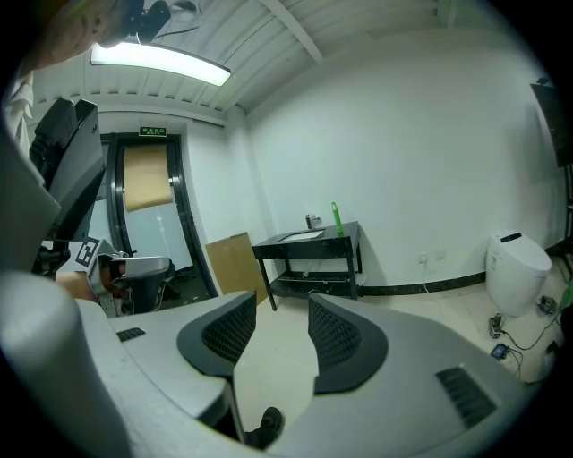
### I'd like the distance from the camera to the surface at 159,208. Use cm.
about 125.7 cm

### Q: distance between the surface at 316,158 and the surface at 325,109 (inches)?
about 21.2 in

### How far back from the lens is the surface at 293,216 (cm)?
about 161.0 cm

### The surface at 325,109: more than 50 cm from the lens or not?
yep

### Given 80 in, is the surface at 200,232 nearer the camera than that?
yep

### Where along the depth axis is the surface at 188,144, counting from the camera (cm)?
about 129.6 cm

